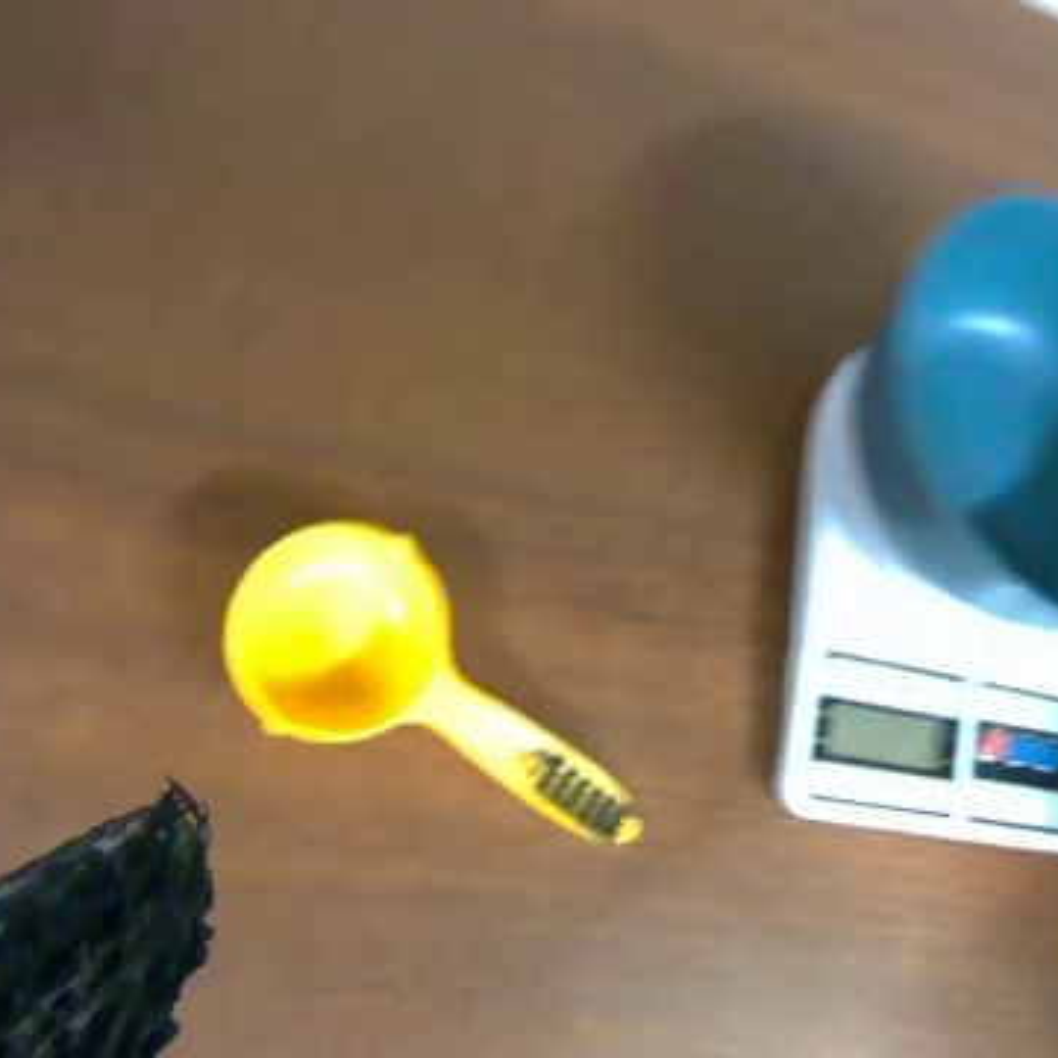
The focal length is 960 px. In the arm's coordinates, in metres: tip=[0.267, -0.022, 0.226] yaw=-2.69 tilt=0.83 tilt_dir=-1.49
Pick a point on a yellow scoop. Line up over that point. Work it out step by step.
Yellow scoop: at (336, 627)
Going straight down, the gripper lands at: (391, 840)
Offset right in the picture ≈ -0.025 m
Offset up in the picture ≈ 0.066 m
Picture right, in the arm's axes = (cos(yaw), sin(yaw)) = (cos(-2.69), sin(-2.69)) = (-0.900, -0.436)
Picture up, in the arm's axes = (-sin(yaw), cos(yaw)) = (0.436, -0.900)
Move = offset right × picture right + offset up × picture up = -0.025 × (-0.900, -0.436) + 0.066 × (0.436, -0.900) = (0.051, -0.049) m
Goal = tip + move = (0.267, -0.022) + (0.051, -0.049) = (0.318, -0.071) m
Distance to move = √(0.051² + (-0.049)²) = 0.071 m
Lined up to begin with (within 0.02 m)? 0.071 ≥ 0.02, so no
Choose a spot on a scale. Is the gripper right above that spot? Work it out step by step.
Scale: at (950, 703)
Going straight down, the gripper lands at: (391, 840)
Offset right in the picture ≈ 0.211 m
Offset up in the picture ≈ 0.054 m
Picture right, in the arm's axes = (cos(yaw), sin(yaw)) = (cos(-2.69), sin(-2.69)) = (-0.900, -0.436)
Picture up, in the arm's axes = (-sin(yaw), cos(yaw)) = (0.436, -0.900)
Move = offset right × picture right + offset up × picture up = 0.211 × (-0.900, -0.436) + 0.054 × (0.436, -0.900) = (-0.166, -0.141) m
Goal = tip + move = (0.267, -0.022) + (-0.166, -0.141) = (0.101, -0.163) m
Distance to move = √((-0.166)² + (-0.141)²) = 0.218 m
Lined up (within 0.02 m)? 0.218 ≥ 0.02, so no
